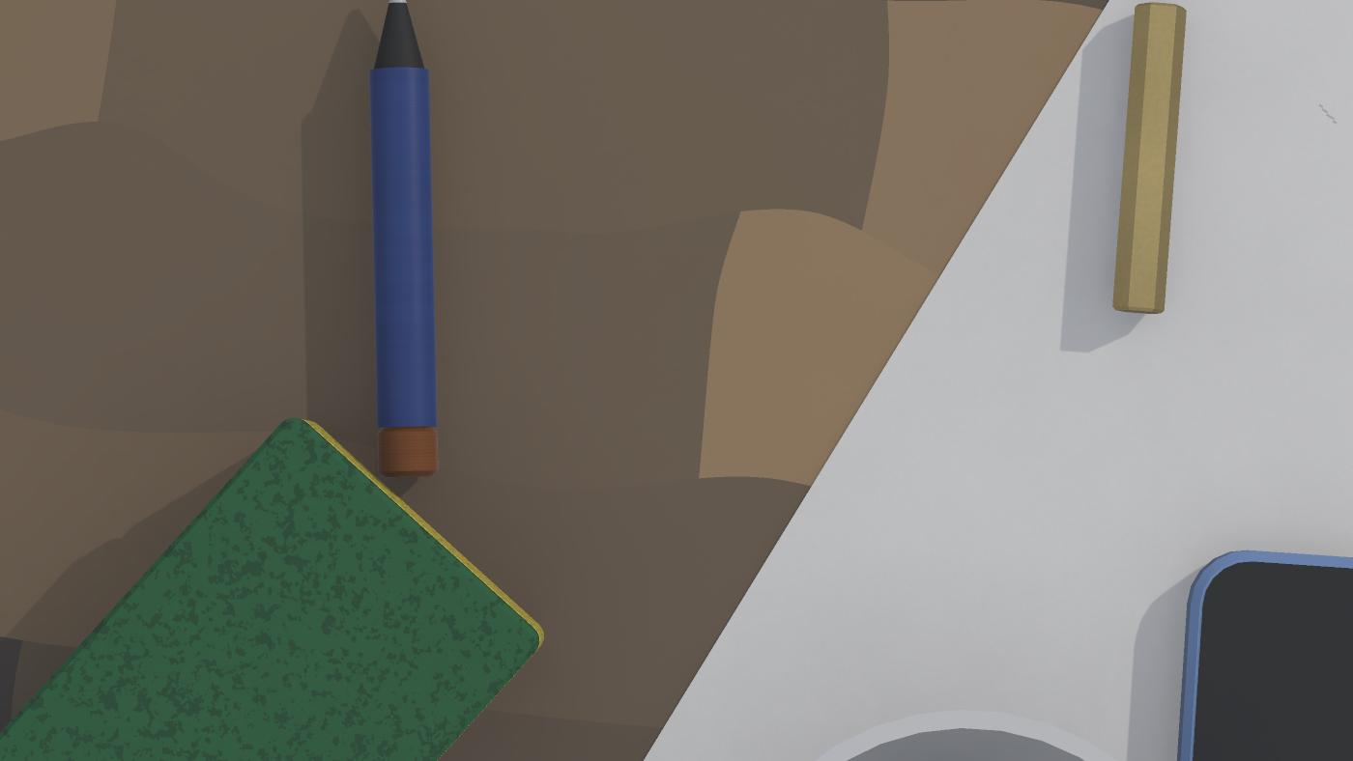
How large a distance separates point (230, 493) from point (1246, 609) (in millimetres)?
187

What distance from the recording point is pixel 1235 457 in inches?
27.12

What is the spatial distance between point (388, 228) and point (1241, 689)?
17.8 centimetres

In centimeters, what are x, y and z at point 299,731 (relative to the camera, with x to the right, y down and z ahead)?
(-6.7, 6.3, 66.1)

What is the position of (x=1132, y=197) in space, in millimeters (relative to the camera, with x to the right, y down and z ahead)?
(84, -34, 683)

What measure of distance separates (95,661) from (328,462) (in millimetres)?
55

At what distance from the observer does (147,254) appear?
0.691 metres

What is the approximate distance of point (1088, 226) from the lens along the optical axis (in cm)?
69.0

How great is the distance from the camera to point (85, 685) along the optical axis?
661 millimetres

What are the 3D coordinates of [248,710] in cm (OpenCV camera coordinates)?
(-7.6, 5.9, 66.1)

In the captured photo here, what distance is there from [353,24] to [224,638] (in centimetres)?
11.9

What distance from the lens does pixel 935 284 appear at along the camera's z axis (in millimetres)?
691

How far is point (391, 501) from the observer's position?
0.663 metres

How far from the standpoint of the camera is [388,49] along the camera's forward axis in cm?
68.3

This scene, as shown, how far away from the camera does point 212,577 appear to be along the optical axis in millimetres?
661

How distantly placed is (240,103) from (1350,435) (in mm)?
217

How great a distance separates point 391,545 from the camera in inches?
26.05

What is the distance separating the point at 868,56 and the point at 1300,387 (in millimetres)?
102
